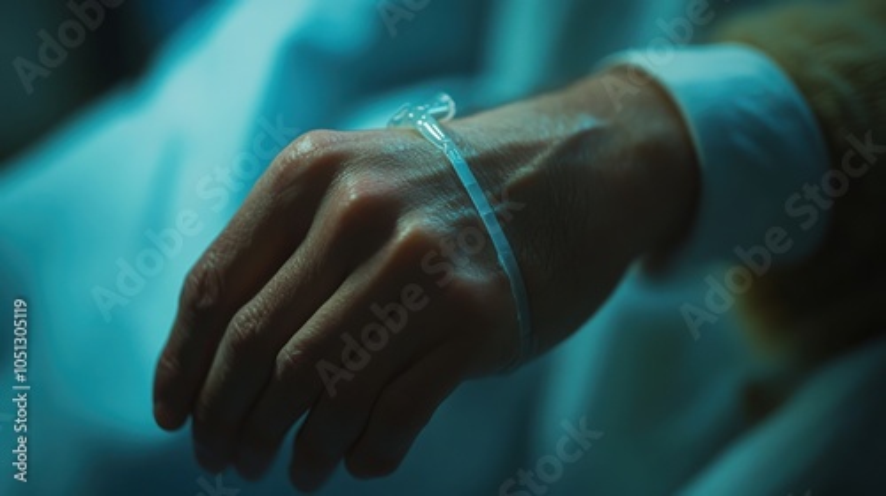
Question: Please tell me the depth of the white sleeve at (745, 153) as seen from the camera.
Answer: 0.429 m

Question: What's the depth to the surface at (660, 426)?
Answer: 0.478 m

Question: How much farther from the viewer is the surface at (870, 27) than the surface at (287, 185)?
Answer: 0.063 m

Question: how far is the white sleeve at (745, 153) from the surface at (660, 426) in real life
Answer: 0.101 m

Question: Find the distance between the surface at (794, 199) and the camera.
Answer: 0.441 m

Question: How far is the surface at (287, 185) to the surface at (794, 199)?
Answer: 0.159 m

